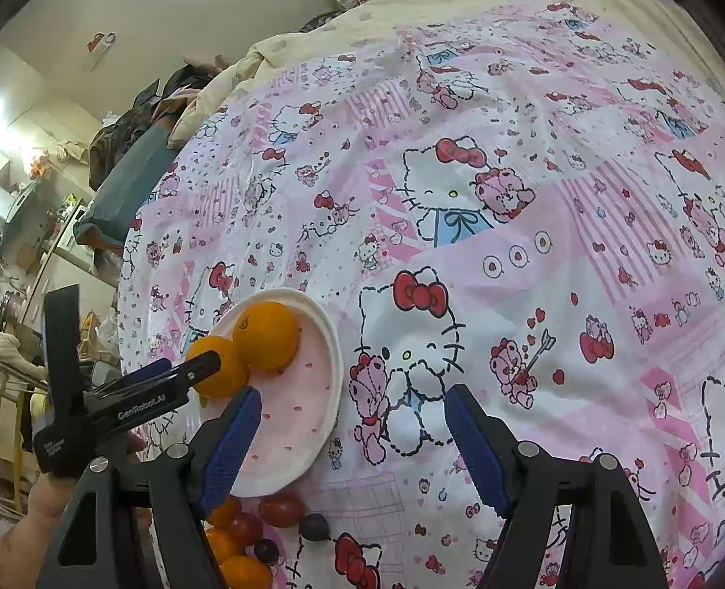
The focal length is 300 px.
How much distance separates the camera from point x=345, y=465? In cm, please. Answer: Point x=345, y=465 is at a depth of 19 cm.
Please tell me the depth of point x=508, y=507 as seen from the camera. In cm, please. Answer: Point x=508, y=507 is at a depth of 5 cm.
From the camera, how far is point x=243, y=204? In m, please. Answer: Seen from the camera, point x=243, y=204 lies at a depth of 0.43 m.
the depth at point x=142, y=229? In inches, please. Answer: The camera is separated from point x=142, y=229 by 17 in.
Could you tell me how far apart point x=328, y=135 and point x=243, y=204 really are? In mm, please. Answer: Taking depth into account, point x=328, y=135 and point x=243, y=204 are 167 mm apart.
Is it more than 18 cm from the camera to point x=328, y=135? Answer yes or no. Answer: yes
